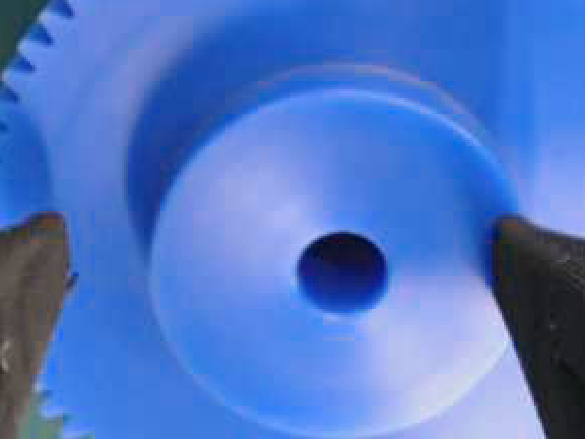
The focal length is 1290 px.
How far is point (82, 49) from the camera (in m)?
0.169
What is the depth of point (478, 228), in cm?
16.9
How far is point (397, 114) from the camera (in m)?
0.163
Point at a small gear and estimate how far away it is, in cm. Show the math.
Location: (281, 108)
Opposite edges: (47, 4), (502, 324)
Apparent size = √((502 − 47)² + (324 − 4)²) = 556 px
Real size ≈ 7.4 cm
Distance from the camera = focal length × real size / apparent size = 1290 × 7.4 / 556 = 17.2 cm
